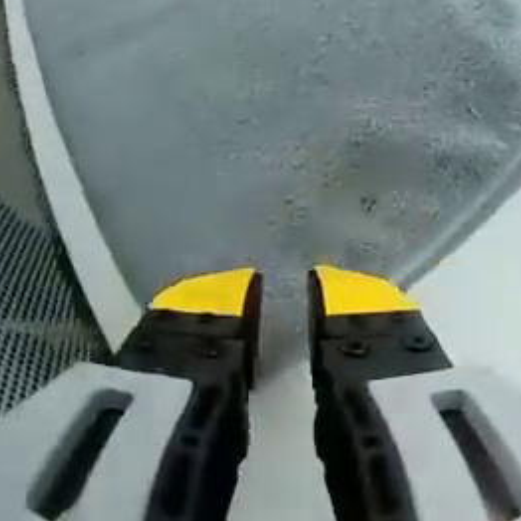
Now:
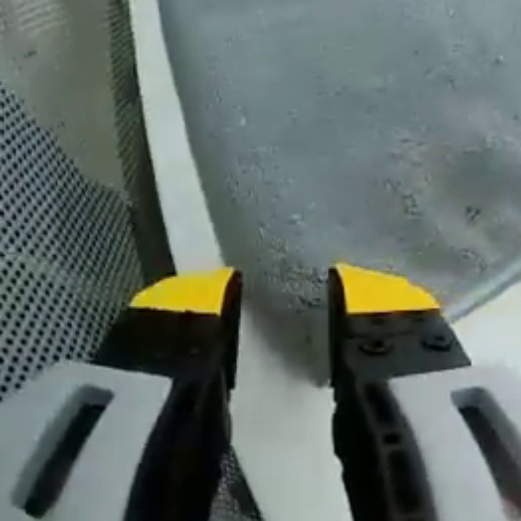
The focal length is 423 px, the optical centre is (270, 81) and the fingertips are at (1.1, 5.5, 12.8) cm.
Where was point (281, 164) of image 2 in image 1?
[160, 195]
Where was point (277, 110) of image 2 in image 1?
[149, 144]
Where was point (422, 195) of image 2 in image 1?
[307, 198]
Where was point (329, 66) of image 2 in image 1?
[196, 88]
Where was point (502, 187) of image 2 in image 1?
[399, 171]
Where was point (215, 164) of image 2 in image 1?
[103, 203]
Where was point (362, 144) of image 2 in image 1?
[237, 160]
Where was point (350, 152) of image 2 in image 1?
[227, 169]
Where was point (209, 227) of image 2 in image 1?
[112, 263]
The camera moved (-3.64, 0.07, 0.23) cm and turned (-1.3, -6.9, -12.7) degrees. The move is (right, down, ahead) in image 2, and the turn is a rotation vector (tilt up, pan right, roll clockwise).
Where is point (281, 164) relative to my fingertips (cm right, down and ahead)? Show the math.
In image 1: (160, 195)
Lens distortion: small
Without the rotation = (160, 195) rotated by (1.3, 6.9, 12.7) degrees = (193, 161)
Disparity in x = 193 - 281 = -88 px
Pixels from centre = 193 - 270 = -77 px
Depth = (focal length × move right - pixels from centre × move ahead) / disparity = (423 × (-3.64) - (-77) × 0.23) / (-88) = (-1539.72 - (-17.71)) / (-88) = -1522.01 / (-88) = 17.3 cm
Right of the camera = (x - centre x) × depth / focal length = (281 - 270) × 17.3 / 423 = 0.4 cm
Down from the camera = (y - centre y) × depth / focal length = (164 - 81) × 17.3 / 423 = 3.4 cm
Offset = (right, down, depth) - fingertips = (0.4, 3.4, 17.3) - (1.1, 5.5, 12.8) = (-0.7, -2.1, 4.5) cm
Between the fingers? no
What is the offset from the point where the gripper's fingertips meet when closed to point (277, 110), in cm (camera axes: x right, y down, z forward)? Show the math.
In image 1: (149, 144)
Lens distortion: small
Without the rotation = (149, 144) rotated by (1.3, 6.9, 12.7) degrees = (193, 111)
Disparity in x = 193 - 277 = -84 px
Pixels from centre = 193 - 270 = -77 px
Depth = (focal length × move right - pixels from centre × move ahead) / disparity = (423 × (-3.64) - (-77) × 0.23) / (-84) = (-1539.72 - (-17.71)) / (-84) = -1522.01 / (-84) = 18.1 cm
Right of the camera = (x - centre x) × depth / focal length = (277 - 270) × 18.1 / 423 = 0.3 cm
Down from the camera = (y - centre y) × depth / focal length = (110 - 81) × 18.1 / 423 = 1.2 cm
Offset = (right, down, depth) - fingertips = (0.3, 1.2, 18.1) - (1.1, 5.5, 12.8) = (-0.8, -4.3, 5.3) cm
Between the fingers? no
